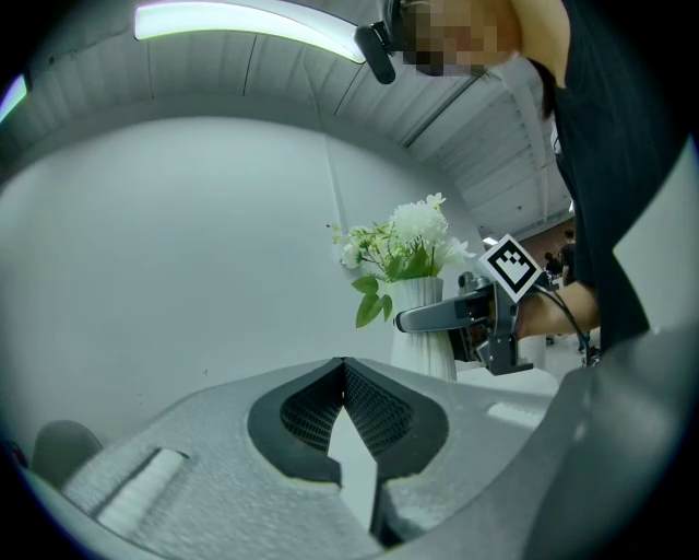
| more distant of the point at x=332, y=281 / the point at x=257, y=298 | the point at x=332, y=281 |
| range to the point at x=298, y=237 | 0.35 m |
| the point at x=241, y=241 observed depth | 0.30 m |
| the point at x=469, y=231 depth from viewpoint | 0.68 m |
